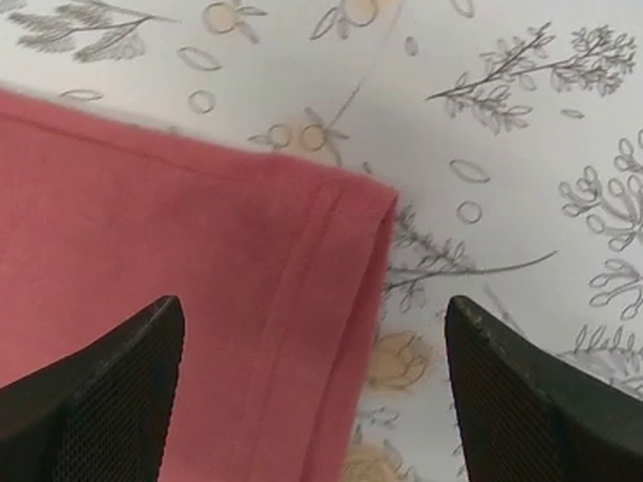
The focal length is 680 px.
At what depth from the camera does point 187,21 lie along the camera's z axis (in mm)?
179

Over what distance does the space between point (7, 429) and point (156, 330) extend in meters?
0.047

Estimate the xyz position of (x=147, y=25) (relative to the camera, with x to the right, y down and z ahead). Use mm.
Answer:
(-46, -58, 180)

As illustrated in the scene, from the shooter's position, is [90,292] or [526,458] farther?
[90,292]

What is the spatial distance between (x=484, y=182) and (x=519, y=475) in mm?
104

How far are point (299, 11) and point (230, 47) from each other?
0.021m

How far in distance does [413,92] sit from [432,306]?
6.0 cm

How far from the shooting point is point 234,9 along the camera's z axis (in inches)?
7.02

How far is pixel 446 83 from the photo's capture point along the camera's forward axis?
181 mm

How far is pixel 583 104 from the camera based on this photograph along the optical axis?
7.13 inches

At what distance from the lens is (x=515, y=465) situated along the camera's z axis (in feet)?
0.316

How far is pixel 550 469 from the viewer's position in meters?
0.082

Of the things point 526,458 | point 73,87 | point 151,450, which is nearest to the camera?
point 526,458

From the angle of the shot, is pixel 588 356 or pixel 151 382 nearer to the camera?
pixel 151 382

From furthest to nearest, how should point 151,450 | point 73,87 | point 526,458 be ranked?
point 73,87
point 151,450
point 526,458

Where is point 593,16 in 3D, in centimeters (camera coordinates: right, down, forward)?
(7.2, -5.9, 17.7)

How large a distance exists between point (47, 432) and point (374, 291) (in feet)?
0.401

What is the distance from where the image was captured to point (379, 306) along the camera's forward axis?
0.193 metres

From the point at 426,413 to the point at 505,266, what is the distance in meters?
0.048

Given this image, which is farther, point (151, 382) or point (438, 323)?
point (438, 323)

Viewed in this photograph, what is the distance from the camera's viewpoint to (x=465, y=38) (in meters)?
0.179

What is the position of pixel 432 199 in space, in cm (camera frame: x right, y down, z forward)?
(3.1, -1.1, 18.7)

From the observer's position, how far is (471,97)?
181 mm
